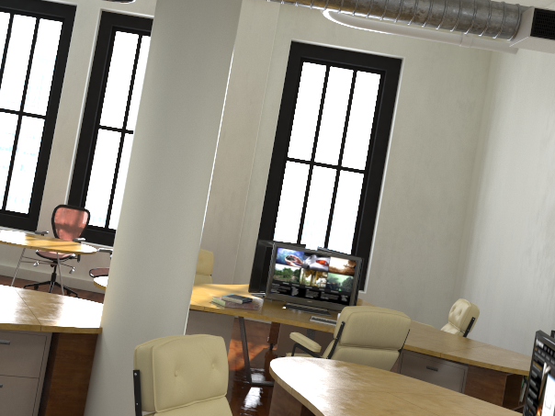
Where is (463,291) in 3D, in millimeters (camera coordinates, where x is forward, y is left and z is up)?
(11103, -2412, -1085)

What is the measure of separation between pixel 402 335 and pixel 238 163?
533 centimetres

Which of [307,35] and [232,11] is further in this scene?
[307,35]

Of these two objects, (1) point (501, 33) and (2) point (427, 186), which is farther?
(2) point (427, 186)

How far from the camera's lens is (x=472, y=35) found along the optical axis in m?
10.4

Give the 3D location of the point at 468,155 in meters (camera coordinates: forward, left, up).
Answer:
(11.56, -2.60, 0.73)

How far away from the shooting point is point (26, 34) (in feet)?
54.9

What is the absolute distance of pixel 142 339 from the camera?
4.70 metres

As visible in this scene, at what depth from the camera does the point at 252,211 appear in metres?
11.4

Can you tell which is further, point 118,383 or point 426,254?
point 426,254

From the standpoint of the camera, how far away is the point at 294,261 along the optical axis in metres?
7.42

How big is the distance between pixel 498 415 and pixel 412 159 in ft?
23.7

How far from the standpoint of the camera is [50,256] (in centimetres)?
1003

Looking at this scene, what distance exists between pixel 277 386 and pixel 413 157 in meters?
7.28

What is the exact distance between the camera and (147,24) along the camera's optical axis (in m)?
11.4

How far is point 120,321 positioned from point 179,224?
66cm

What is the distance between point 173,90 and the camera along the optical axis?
4.69 meters

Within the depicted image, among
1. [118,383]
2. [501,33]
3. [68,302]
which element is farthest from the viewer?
[501,33]

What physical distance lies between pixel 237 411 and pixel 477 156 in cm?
629

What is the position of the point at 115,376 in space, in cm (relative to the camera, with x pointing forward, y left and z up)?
(471, 94, -98)

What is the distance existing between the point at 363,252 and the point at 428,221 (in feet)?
3.24

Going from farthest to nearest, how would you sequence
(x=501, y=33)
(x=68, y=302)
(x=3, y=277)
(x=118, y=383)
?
1. (x=3, y=277)
2. (x=501, y=33)
3. (x=68, y=302)
4. (x=118, y=383)

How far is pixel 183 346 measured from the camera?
3.42 meters
